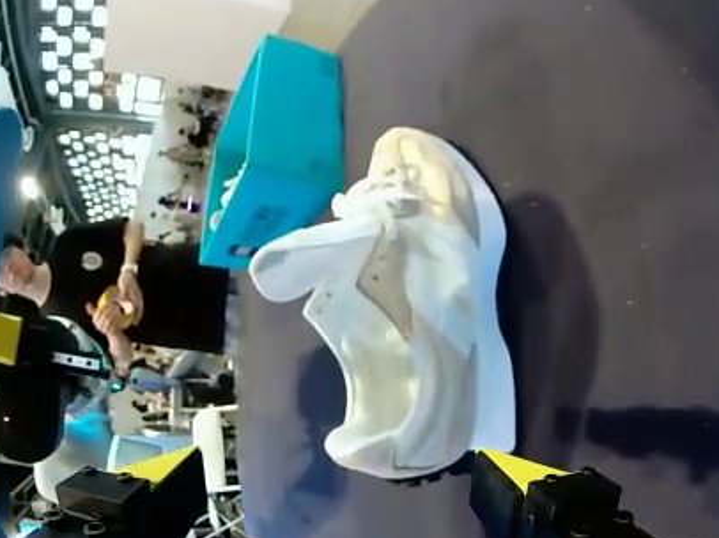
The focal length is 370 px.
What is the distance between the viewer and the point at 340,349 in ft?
0.877

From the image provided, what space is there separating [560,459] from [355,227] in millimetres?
198

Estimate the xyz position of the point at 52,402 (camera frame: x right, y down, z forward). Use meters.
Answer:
(-0.217, 0.086, 0.184)

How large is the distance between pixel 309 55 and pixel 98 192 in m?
8.276

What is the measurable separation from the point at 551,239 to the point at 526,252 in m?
0.022

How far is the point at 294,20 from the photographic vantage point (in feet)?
13.957

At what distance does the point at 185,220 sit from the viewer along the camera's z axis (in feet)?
21.260

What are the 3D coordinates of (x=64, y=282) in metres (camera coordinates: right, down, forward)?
(-0.882, 0.008, 0.866)

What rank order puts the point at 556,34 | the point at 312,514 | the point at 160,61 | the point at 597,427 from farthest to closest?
the point at 160,61, the point at 312,514, the point at 556,34, the point at 597,427

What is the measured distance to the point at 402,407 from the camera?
0.759 feet

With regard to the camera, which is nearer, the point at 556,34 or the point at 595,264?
the point at 595,264

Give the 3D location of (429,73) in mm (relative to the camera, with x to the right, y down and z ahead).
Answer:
(78, -217, 367)

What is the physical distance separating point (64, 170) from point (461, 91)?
8.790m

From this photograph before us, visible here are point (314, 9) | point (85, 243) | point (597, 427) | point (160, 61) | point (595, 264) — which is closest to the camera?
point (597, 427)

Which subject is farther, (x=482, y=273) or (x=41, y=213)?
(x=41, y=213)

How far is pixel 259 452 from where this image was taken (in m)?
0.699

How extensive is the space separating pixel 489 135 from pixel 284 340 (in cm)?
47.8

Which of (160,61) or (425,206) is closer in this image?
(425,206)

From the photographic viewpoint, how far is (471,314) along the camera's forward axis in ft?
0.765

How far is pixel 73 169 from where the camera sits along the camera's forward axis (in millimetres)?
6086

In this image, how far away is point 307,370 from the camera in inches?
20.79

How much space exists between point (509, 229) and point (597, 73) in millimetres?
141

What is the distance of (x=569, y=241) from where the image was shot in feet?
0.710
